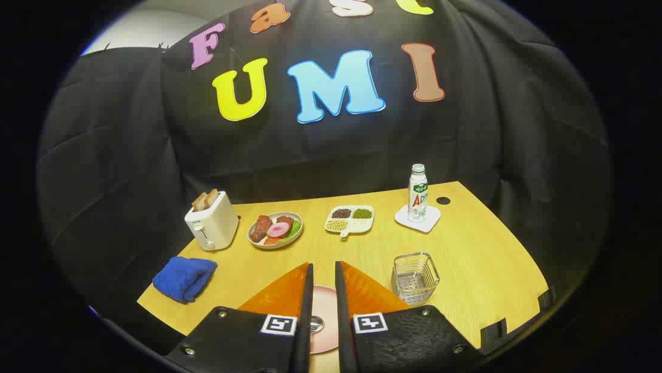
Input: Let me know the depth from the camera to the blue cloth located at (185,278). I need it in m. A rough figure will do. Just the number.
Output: 0.37
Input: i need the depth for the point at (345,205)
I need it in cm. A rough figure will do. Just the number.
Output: 73
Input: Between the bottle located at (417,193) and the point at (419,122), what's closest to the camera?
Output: bottle located at (417,193)
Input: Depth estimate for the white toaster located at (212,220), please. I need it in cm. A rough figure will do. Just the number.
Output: 54
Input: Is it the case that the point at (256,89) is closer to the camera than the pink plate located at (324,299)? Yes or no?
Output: No.
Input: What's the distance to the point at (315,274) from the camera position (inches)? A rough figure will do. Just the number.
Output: 18
